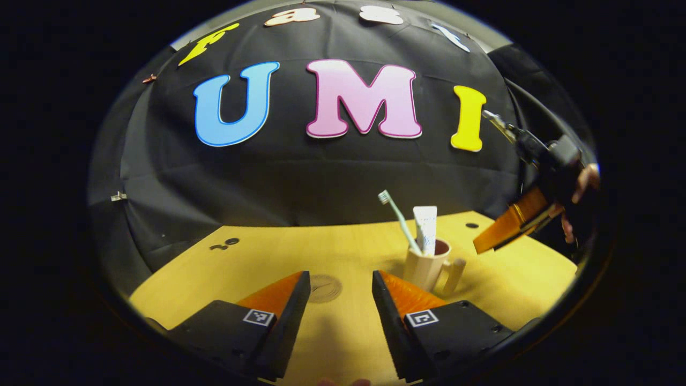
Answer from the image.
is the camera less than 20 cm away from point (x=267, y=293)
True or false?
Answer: true
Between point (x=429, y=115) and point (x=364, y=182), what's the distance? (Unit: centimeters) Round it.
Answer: It's about 35 cm.
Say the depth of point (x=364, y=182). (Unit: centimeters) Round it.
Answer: Its depth is about 54 cm.
